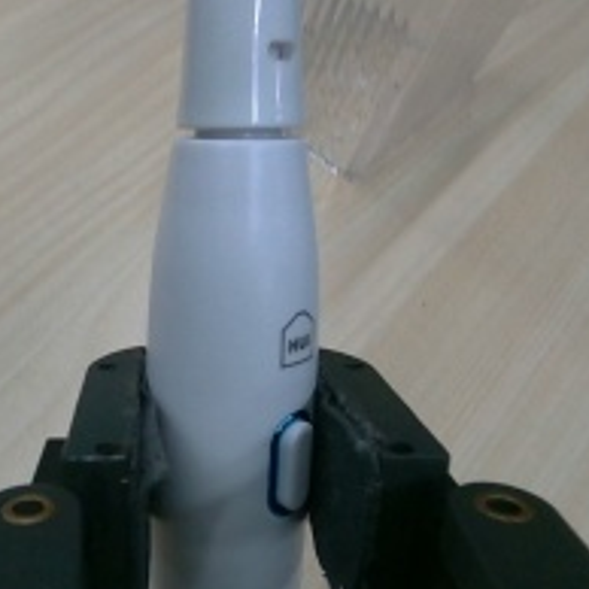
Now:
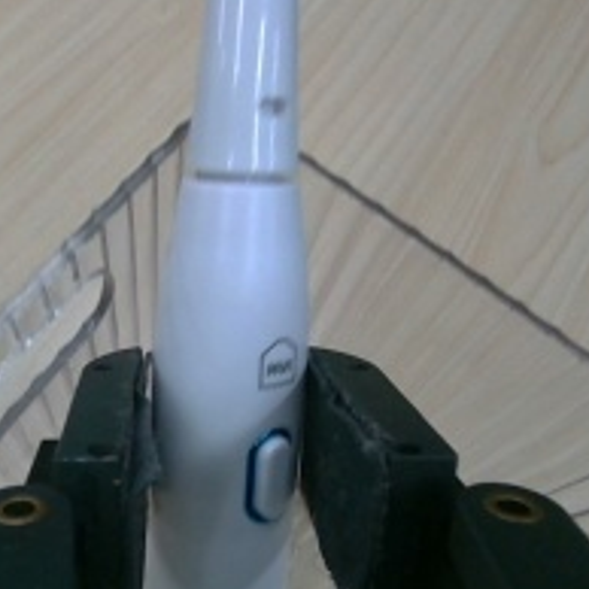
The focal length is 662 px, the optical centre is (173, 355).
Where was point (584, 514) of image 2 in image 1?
[580, 83]
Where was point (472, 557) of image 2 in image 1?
on the gripper
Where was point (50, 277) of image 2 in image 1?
out of view
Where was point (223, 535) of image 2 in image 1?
moved
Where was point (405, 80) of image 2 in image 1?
out of view
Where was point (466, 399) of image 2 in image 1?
[515, 24]
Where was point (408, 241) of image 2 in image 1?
out of view
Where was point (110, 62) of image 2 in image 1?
out of view
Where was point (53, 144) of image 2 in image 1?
out of view
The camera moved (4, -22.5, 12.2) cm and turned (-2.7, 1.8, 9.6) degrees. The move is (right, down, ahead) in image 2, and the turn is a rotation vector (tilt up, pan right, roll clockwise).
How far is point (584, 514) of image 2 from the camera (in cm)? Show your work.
In image 1: (580, 83)
Lens distortion: small
Corrected for the turn = (580, 83) rotated by (2.7, -1.8, -9.6) degrees = (507, -12)
Parallax in y = -12 - 514 = -526 px
Pixels from centre = -12 - 355 = -367 px
Depth = (focal length · move down - pixels from centre · move ahead) / parallax = (662 · (-22.5) - (-367) · 12.2) / (-526) = (-14895 - (-4477.4)) / (-526) = -10417.6 / (-526) = 19.8 cm
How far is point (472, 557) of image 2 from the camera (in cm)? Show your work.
In image 1: it moves with the camera, so can't triangulate
Depth ≈ 6.4 cm
